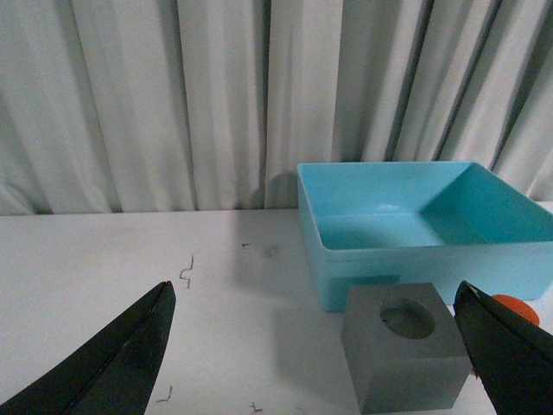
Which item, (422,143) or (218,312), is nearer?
(218,312)

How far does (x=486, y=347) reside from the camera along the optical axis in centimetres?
8.6

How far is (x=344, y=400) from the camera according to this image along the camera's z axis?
33.6 centimetres

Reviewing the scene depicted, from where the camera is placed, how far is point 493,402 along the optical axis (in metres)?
0.086

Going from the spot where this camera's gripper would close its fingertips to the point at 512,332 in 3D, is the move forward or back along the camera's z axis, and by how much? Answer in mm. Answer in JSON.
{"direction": "back", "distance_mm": 24}

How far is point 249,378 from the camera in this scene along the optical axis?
35.6cm

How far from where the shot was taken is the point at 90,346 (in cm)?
7.2

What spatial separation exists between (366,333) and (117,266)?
370 mm

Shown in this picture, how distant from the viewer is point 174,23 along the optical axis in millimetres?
467

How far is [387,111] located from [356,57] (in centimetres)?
10.0

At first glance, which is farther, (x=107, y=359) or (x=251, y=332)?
(x=251, y=332)

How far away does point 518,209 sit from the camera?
0.491 meters

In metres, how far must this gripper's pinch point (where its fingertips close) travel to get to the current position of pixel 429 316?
0.273

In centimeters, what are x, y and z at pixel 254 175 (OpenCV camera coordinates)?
(-3.8, -6.4, 60.2)

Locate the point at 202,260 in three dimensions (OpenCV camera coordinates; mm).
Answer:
(-110, 72, 515)

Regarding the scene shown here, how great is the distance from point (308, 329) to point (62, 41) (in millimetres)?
502

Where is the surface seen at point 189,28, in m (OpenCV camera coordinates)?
(-0.115, -0.244, 0.456)

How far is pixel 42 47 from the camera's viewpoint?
46.4 cm

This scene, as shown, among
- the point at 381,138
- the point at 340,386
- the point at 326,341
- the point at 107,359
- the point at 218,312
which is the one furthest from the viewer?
the point at 381,138

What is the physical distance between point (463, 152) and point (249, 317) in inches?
18.68

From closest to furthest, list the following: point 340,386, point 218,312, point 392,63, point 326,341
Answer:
point 340,386 < point 326,341 < point 218,312 < point 392,63

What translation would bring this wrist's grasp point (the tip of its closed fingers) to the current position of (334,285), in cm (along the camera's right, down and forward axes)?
(5.9, 6.4, 30.0)

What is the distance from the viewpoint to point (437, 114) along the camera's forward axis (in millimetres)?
565

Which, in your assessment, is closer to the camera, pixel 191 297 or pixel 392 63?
pixel 191 297

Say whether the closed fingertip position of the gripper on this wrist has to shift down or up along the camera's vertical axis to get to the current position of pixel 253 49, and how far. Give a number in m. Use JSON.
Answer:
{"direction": "up", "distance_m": 0.252}

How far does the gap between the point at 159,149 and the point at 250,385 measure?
38.5 centimetres

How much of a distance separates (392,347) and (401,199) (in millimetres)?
379
